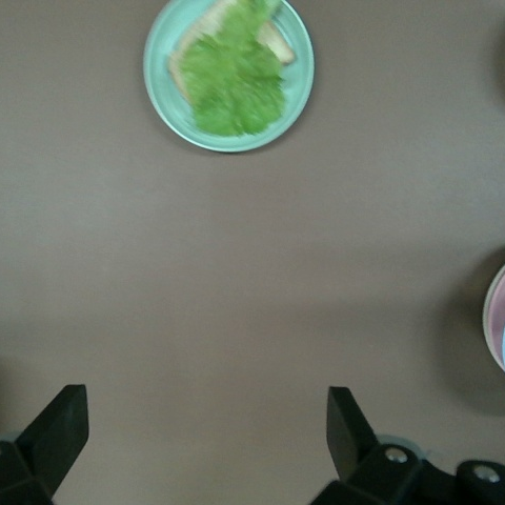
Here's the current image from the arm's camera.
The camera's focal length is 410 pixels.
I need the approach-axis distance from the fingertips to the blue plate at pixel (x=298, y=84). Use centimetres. Roughly 34.3 cm.
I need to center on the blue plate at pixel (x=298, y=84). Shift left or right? Right.
